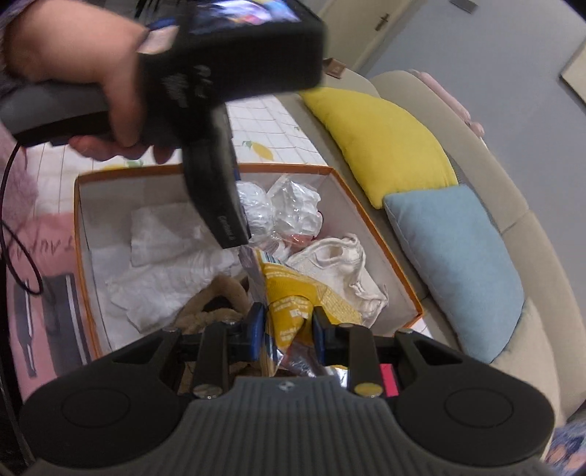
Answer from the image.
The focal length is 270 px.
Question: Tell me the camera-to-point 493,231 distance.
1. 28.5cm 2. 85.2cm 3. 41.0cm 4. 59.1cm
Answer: 4

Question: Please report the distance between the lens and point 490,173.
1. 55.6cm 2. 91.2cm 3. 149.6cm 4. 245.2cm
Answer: 2

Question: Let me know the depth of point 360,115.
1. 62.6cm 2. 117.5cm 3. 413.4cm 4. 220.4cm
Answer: 1

